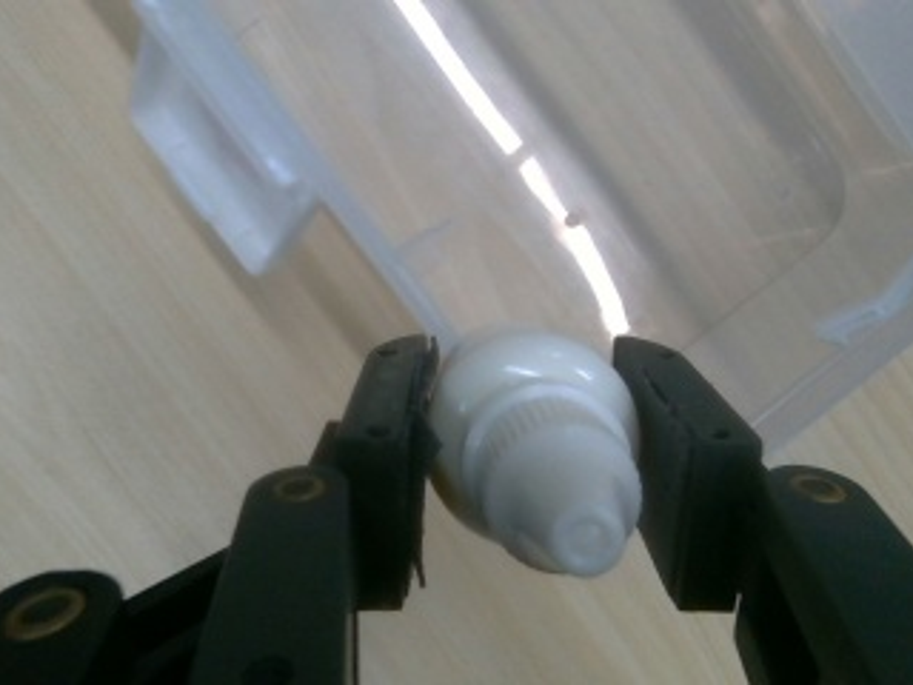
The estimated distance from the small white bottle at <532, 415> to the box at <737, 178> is 23.0 centimeters.
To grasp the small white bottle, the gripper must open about 2.6 centimeters.
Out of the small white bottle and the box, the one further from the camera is the box.
